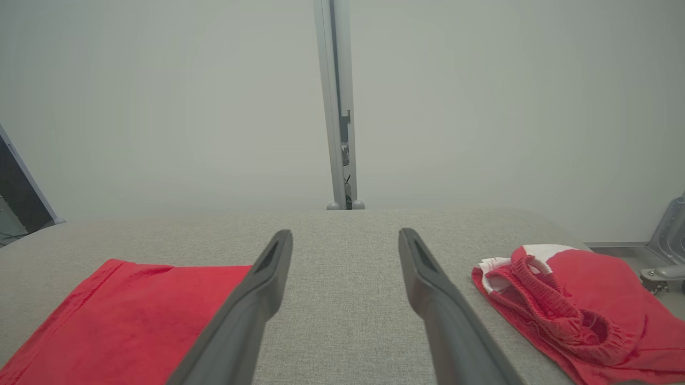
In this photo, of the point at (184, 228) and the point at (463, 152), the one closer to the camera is the point at (184, 228).
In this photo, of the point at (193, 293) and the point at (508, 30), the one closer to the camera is the point at (193, 293).
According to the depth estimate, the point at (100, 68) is 66.6 centimetres from the camera.
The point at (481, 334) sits 6.5 centimetres from the camera.
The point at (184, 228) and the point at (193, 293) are 26.7 centimetres apart.
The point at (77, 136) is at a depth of 75.2 centimetres.
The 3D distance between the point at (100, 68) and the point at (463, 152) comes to 98.3 centimetres.
